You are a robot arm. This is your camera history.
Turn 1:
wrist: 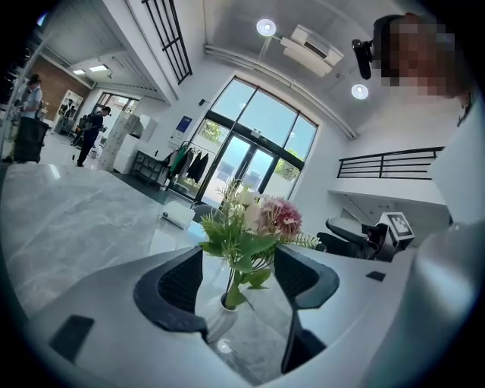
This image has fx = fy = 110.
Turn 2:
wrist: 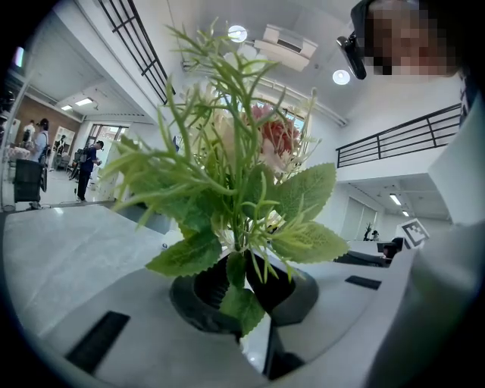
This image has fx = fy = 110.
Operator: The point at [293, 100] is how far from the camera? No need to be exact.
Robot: 3.5 metres
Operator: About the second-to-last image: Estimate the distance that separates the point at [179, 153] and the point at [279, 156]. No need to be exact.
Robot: 3.1 metres
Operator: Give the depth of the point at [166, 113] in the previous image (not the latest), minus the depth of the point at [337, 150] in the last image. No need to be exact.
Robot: -0.9 metres
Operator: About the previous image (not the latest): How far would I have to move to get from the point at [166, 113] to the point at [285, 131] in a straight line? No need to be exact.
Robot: 4.0 metres
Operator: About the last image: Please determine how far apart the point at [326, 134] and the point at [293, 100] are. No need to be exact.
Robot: 1.8 metres
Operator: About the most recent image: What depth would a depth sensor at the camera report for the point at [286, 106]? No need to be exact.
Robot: 3.5 metres
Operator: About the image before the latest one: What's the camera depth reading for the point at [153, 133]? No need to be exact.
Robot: 2.8 metres
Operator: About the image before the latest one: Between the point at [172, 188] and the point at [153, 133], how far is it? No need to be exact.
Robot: 1.8 metres
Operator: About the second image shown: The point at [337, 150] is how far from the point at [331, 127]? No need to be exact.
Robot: 1.0 metres
